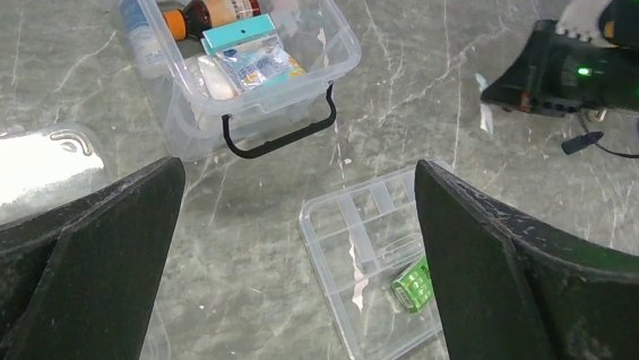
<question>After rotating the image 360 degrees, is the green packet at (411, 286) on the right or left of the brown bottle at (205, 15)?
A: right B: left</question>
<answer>A: right</answer>
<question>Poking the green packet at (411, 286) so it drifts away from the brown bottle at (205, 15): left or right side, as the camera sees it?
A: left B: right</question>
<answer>A: left</answer>
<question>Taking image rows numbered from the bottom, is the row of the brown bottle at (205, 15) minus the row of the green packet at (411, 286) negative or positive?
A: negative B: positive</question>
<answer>B: positive</answer>
